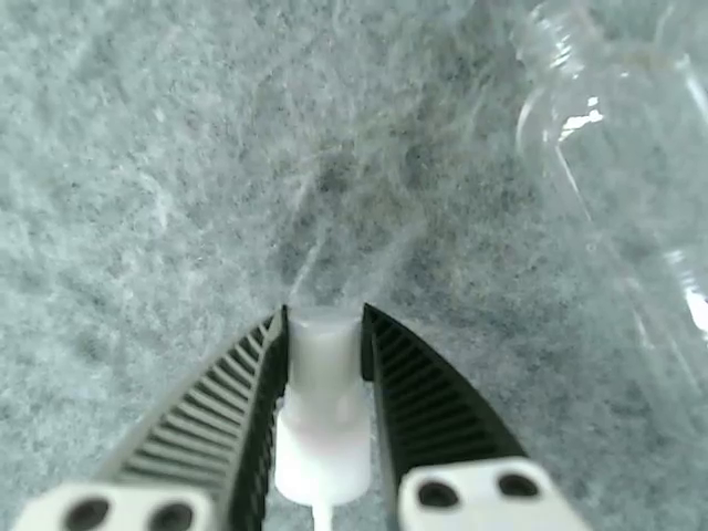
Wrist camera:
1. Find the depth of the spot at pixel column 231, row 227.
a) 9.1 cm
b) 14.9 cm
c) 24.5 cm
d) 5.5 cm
b)
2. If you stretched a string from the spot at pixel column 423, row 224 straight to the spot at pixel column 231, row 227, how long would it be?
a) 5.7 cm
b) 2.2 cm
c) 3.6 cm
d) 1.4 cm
a)
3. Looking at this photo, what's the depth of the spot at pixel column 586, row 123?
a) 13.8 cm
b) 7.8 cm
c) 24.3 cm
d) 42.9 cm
a)
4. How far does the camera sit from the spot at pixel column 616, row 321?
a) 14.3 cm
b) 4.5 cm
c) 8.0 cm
a)
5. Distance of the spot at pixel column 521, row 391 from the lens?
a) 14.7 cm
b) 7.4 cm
a)
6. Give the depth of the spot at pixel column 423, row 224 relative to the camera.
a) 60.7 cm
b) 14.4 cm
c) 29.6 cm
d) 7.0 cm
b)
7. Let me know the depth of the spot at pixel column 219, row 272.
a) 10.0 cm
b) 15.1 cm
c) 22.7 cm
b)
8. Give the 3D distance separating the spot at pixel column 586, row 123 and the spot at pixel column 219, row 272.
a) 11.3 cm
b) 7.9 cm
a)
